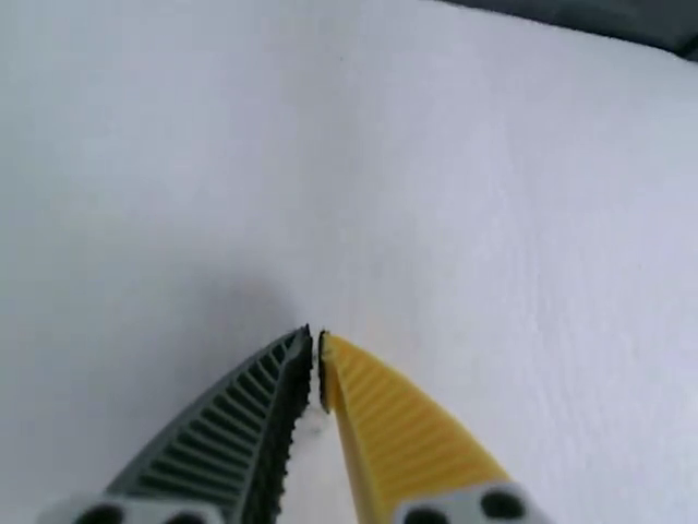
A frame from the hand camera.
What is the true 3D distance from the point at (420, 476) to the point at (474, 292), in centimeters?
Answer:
11.6 cm
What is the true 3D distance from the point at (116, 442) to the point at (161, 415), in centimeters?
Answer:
1.4 cm
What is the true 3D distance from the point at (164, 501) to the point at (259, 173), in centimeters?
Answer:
12.9 cm
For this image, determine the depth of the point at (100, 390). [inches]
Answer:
5.9 in
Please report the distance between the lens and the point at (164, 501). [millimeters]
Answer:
78 mm
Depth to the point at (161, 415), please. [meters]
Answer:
0.152 m
